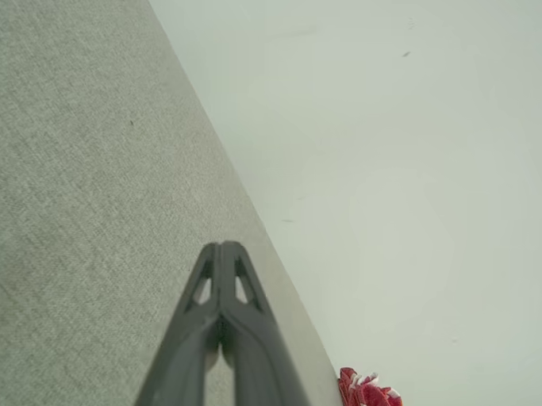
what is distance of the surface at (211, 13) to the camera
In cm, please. 46.9 centimetres
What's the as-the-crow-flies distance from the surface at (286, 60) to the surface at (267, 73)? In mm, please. 27 millimetres
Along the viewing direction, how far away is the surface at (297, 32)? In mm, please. 470 millimetres
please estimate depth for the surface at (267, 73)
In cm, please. 49.3 centimetres
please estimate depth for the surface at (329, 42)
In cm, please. 47.5 centimetres
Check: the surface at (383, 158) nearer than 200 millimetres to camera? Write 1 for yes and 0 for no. 0
